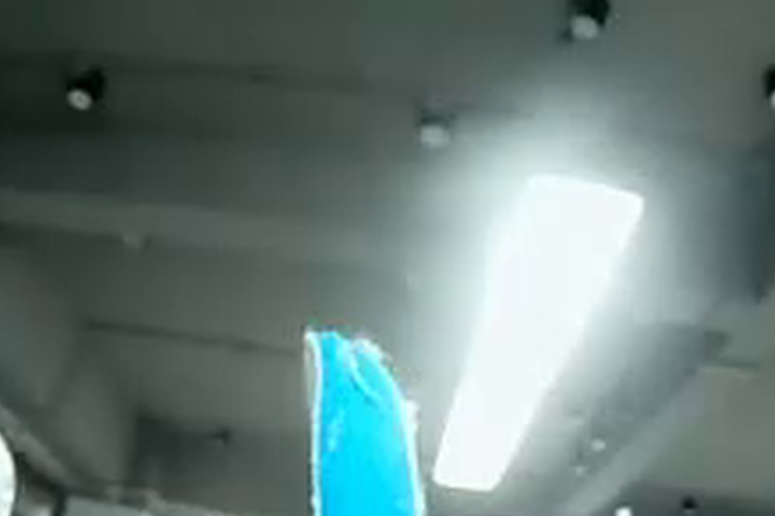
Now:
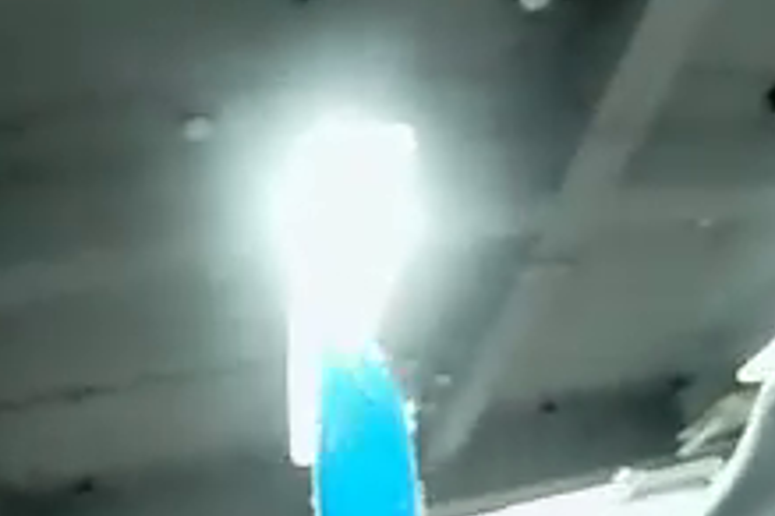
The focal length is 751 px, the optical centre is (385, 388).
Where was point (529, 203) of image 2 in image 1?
[730, 301]
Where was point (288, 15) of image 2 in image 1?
[549, 53]
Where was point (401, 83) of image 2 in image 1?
[639, 149]
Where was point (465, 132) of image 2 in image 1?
[688, 213]
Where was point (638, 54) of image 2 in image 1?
out of view
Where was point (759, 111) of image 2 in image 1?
out of view
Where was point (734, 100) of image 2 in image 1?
out of view
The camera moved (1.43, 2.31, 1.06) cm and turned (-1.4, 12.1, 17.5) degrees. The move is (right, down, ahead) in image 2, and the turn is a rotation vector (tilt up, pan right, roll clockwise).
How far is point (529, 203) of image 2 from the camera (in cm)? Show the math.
Match in image 1: (730, 301)
Lens distortion: too large to triangulate
Depth by eye ≈ 278.0 cm
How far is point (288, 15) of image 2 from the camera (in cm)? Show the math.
Match in image 1: (549, 53)
Lens distortion: too large to triangulate
Depth by eye ≈ 201.2 cm
